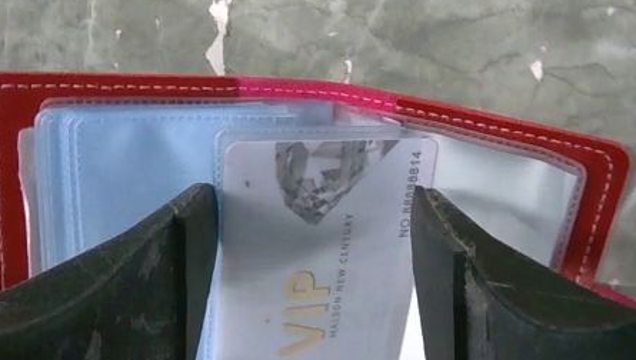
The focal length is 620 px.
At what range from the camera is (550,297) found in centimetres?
7.9

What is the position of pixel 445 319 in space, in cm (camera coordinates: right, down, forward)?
(2.0, 2.2, 9.9)

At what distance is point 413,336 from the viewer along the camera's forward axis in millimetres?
187

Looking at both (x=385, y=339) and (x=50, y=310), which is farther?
(x=385, y=339)

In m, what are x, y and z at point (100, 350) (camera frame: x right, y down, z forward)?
(-0.027, 0.021, 0.079)

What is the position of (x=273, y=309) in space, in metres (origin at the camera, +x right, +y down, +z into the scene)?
(-0.011, 0.032, 0.158)

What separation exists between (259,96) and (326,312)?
0.06 m

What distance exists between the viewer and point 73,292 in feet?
0.29

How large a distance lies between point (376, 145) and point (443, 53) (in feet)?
0.10

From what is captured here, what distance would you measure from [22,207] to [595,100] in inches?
5.45

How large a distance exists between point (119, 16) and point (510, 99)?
0.11 meters

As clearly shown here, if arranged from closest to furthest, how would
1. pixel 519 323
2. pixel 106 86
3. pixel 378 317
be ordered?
pixel 519 323 < pixel 106 86 < pixel 378 317

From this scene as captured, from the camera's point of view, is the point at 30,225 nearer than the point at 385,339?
Yes

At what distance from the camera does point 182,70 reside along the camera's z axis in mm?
176

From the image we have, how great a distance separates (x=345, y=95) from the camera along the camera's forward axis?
161 millimetres

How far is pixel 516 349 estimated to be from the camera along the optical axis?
2.40 inches

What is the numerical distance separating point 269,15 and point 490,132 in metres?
0.07

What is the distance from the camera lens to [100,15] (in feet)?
0.58

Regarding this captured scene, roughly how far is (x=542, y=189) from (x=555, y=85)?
0.089ft

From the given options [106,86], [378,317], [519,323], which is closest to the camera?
[519,323]

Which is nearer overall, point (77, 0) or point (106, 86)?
point (106, 86)

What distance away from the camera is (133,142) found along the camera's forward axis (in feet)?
0.48

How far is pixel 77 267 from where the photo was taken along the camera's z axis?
99 millimetres
